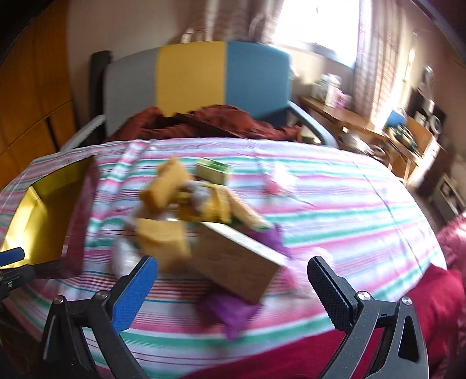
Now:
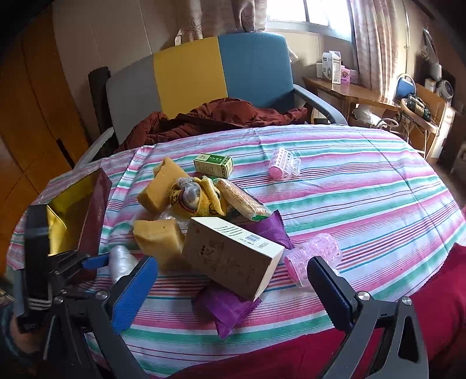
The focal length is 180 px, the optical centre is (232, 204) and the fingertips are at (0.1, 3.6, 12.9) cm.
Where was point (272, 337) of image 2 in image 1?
[272, 339]
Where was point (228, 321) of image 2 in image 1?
[234, 324]
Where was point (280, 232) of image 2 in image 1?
[279, 243]
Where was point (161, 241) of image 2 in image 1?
[169, 242]
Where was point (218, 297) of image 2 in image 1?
[222, 301]
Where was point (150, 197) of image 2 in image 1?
[153, 196]
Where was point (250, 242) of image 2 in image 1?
[259, 251]
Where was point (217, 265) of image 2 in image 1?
[226, 270]
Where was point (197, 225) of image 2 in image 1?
[208, 230]
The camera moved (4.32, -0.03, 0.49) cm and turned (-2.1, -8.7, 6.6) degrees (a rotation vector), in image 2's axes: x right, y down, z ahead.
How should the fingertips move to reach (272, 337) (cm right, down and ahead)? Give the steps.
In image 1: (272, 339)
Lens distortion: too large to triangulate
Depth by eye ≈ 15.0 cm
Right of the camera ≈ 4.3 cm
Down from the camera ≈ 14.2 cm
Offset = (right, down, depth) - fingertips = (4.3, 14.2, 15.0) - (0.1, 3.6, 12.9) = (4.2, 10.6, 2.1) cm
Between the fingers? no
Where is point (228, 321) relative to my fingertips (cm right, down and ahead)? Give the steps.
In image 1: (234, 324)
Lens distortion: too large to triangulate
Depth by eye ≈ 14.6 cm
Right of the camera ≈ -0.3 cm
Down from the camera ≈ 11.3 cm
Offset = (right, down, depth) - fingertips = (-0.3, 11.3, 14.6) - (0.1, 3.6, 12.9) = (-0.4, 7.7, 1.7) cm
Between the fingers? no
